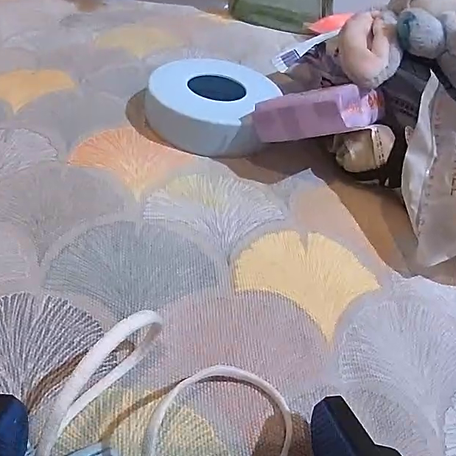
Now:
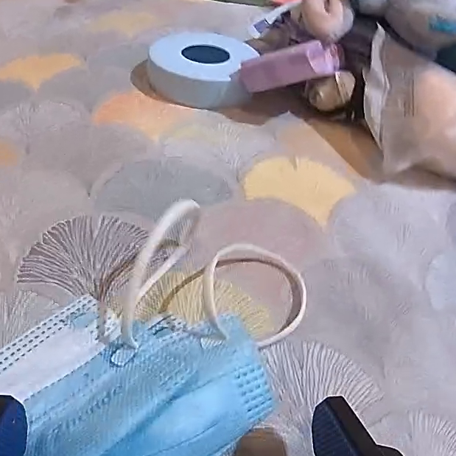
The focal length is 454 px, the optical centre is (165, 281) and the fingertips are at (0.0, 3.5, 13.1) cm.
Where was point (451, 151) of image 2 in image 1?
out of view
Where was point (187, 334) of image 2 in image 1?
out of view
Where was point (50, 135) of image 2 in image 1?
[15, 175]
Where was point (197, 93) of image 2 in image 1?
[199, 137]
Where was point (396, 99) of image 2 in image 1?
[443, 172]
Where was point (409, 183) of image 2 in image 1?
[444, 278]
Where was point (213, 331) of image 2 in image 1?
out of view
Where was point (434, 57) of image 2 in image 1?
out of view
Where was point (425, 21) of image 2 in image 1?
out of view
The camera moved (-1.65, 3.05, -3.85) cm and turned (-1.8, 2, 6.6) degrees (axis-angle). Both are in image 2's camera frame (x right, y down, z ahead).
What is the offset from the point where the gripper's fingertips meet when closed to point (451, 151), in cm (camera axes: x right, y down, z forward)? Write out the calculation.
Same point in image 1: out of view, so can't triangulate
Estimated depth ≈ 18.2 cm
Right of the camera ≈ 13.9 cm
Down from the camera ≈ -6.3 cm
Offset = (right, down, depth) - fingertips = (13.9, -6.3, 18.2) - (0.0, 3.5, 13.1) = (13.9, -9.8, 5.1) cm
If I closed now, would that point be between the fingertips? no
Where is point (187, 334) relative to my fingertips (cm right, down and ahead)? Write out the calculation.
Same point in image 1: out of view, so can't triangulate
Estimated depth ≈ 13.7 cm
Right of the camera = (x - centre x) * depth / focal length = (187 - 165) * 13.7 / 454 = 0.7 cm
Down from the camera = (y - centre y) * depth / focal length = (334 - 281) * 13.7 / 454 = 1.6 cm
Offset = (right, down, depth) - fingertips = (0.7, 1.6, 13.7) - (0.0, 3.5, 13.1) = (0.7, -1.9, 0.6) cm
If I closed now, would that point be between the fingertips? maybe
